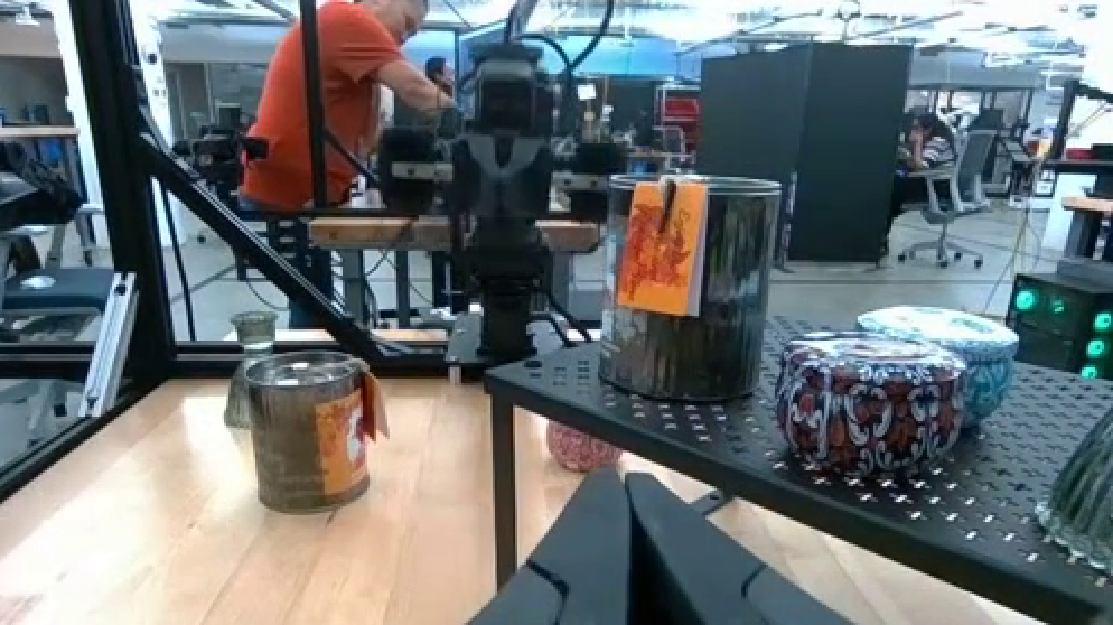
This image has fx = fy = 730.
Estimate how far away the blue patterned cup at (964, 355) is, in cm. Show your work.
Actual size ~ 5.4 cm
Edges: (912, 307), (1006, 393)
Size in pixels = sqrt((1006 - 912)**2 + (393 - 307)**2) = 127 px
Depth = focal length * actual size / size in pixels = 730 * 5.4 / 127 = 31.0 cm
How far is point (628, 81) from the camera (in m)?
4.202
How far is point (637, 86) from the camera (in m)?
4.230
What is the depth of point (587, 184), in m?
0.572
